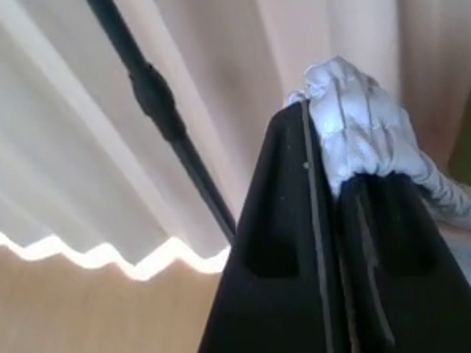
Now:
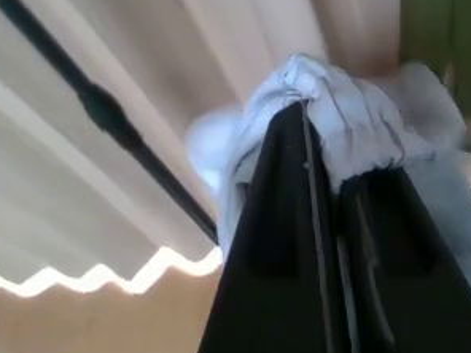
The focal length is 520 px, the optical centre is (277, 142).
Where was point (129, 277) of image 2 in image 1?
[134, 261]
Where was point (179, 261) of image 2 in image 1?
[187, 254]
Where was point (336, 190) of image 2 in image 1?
on the gripper
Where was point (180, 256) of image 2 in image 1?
[189, 250]
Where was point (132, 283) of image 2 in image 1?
[136, 269]
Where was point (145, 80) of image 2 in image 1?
[197, 66]
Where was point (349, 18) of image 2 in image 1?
[425, 41]
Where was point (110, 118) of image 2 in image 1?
[158, 103]
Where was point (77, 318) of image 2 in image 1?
[75, 292]
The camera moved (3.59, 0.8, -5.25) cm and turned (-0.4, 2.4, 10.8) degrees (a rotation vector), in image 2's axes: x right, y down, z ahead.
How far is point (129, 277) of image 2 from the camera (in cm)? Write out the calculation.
Same point in image 1: (134, 261)
Lens distortion: small
With the camera's turn undone = (134, 261) rotated by (0.4, -2.4, -10.8) degrees = (136, 286)
Disparity in y = 286 - 277 = 9 px, too small to triangulate
Depth ≈ 143.8 cm
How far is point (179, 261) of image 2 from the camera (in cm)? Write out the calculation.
Same point in image 1: (187, 254)
Lens distortion: small
With the camera's turn undone = (187, 254) rotated by (0.4, -2.4, -10.8) degrees = (187, 268)
Disparity in x = 187 - 179 = 8 px, too small to triangulate
Depth ≈ 139.4 cm
